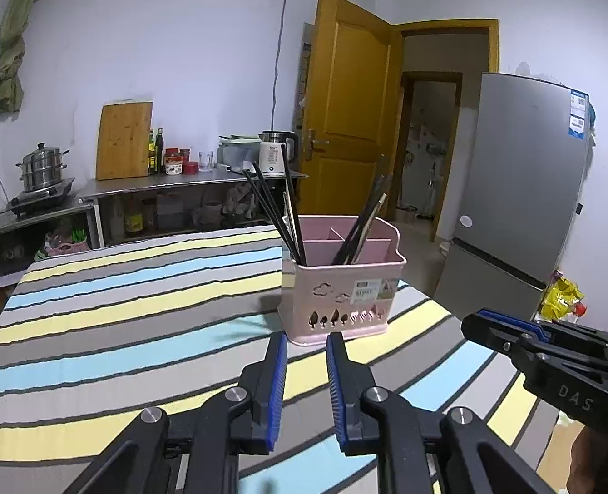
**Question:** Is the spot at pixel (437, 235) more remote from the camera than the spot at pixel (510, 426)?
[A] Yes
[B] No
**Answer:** [A]

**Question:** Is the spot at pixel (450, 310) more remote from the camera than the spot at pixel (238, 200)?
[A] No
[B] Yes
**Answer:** [A]

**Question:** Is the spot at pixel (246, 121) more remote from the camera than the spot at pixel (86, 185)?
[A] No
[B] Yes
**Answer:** [B]

